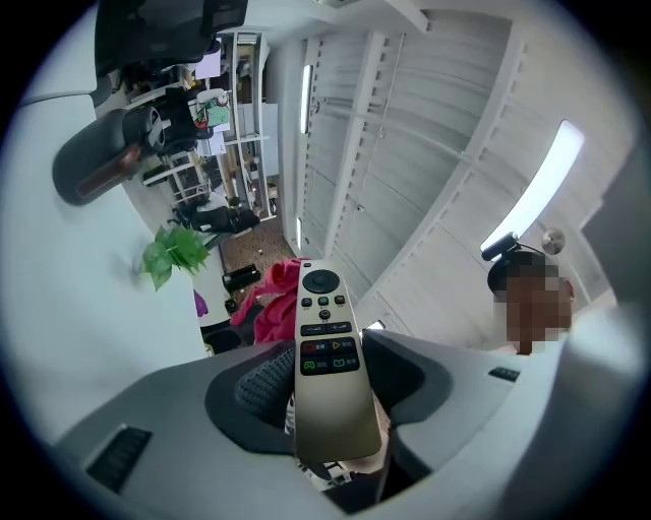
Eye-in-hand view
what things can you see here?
there's a remote control, a green plant, some pinkish-red fabric, metal shelves with stuff on them, ceiling lights and a person with a blurred face.
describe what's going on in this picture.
a fisheye view from a gripper shows a pale remote control with dark buttons between its jaws, in a cluttered room with shelves, a plant and a person with a blurred face off to the right.
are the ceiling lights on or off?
the ceiling lights are on.
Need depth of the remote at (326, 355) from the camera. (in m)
0.08
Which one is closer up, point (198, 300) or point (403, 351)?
point (403, 351)
